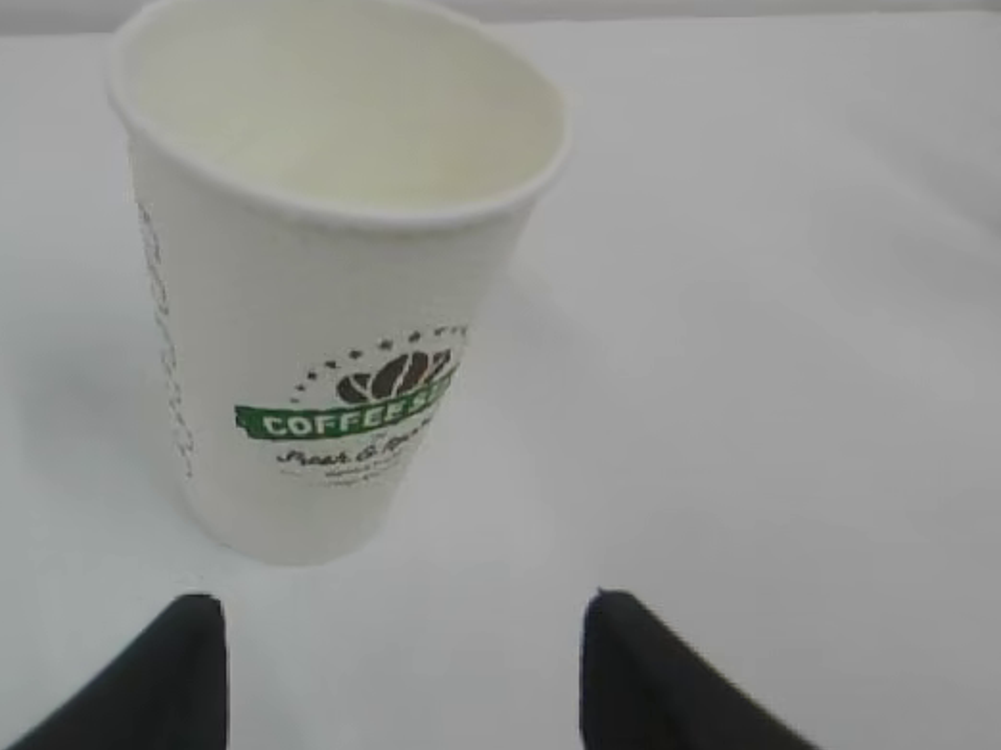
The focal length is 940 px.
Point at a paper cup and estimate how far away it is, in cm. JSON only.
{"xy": [330, 277], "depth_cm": 15.8}
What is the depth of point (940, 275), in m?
0.406
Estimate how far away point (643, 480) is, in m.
0.286
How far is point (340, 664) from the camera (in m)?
0.225
